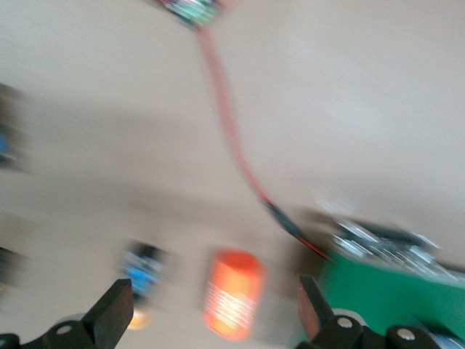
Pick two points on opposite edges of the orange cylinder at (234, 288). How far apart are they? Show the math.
True size ≈ 9.2 cm
Edges: (222, 336), (244, 251)
Size in pixels = sqrt((244 - 222)^2 + (336 - 251)^2) = 88 px
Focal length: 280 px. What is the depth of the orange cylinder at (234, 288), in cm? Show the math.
Distance = focal length * true size / size in pixels = 280 * 9.2 / 88 = 29.3 cm
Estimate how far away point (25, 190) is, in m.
0.29
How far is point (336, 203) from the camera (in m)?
0.32
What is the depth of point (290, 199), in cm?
31.5
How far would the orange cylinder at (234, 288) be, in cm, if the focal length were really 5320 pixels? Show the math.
Distance = focal length * true size / size in pixels = 5320 * 9.2 / 88 = 556.2 cm
